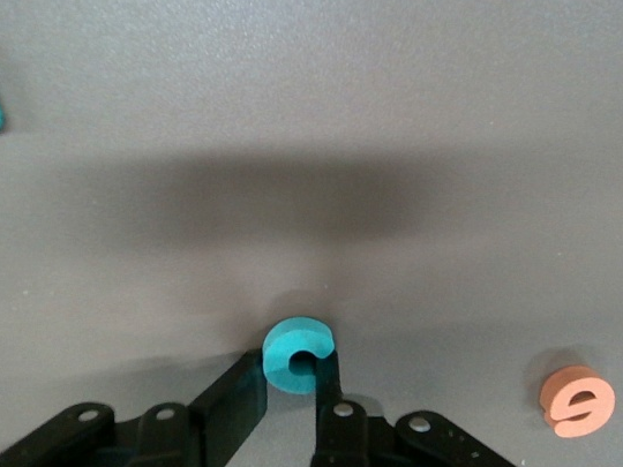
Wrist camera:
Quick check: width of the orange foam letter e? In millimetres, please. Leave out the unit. 25
